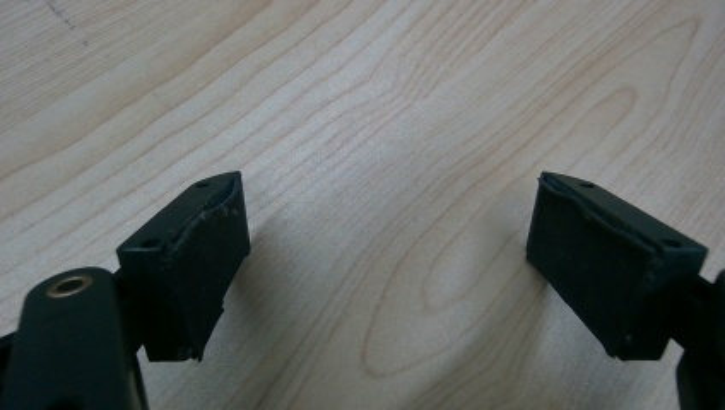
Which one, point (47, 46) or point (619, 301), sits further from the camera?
point (47, 46)

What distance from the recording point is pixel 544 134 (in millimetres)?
118

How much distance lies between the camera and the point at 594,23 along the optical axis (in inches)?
5.48

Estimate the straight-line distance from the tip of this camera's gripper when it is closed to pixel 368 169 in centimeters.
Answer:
0.8

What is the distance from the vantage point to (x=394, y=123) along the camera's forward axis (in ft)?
0.390

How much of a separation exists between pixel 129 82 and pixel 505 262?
0.438ft

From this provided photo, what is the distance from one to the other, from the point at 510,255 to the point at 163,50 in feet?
0.441

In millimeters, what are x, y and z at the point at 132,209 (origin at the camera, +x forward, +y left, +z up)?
(106, 66, -1)

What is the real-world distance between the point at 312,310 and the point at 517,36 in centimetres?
12.0

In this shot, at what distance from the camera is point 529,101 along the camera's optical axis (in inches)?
4.85

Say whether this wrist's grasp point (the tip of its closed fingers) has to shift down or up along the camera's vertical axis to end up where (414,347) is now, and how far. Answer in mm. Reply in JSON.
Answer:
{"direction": "down", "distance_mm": 40}

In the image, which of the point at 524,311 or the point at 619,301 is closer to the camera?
the point at 619,301

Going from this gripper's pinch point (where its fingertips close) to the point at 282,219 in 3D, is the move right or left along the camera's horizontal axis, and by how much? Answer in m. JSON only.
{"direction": "left", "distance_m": 0.027}

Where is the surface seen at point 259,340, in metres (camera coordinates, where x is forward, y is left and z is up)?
(0.091, 0.026, -0.034)

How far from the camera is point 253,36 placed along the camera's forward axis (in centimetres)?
13.5

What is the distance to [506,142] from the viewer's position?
11.6cm

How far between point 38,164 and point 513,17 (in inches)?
6.65

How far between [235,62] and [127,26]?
0.151 feet

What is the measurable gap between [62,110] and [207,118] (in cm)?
4.8

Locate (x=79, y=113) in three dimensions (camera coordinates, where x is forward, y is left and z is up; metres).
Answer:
(0.120, 0.092, 0.030)

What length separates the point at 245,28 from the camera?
0.136 m

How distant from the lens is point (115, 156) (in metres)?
0.113

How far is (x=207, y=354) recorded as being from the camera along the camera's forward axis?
9.0 cm

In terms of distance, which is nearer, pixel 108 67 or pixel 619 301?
pixel 619 301

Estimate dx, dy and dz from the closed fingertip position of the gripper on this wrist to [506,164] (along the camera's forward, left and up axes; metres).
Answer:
(0.005, -0.039, 0.008)

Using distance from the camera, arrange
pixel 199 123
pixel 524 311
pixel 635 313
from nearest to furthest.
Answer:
pixel 635 313 < pixel 524 311 < pixel 199 123

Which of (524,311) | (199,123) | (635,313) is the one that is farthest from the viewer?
(199,123)
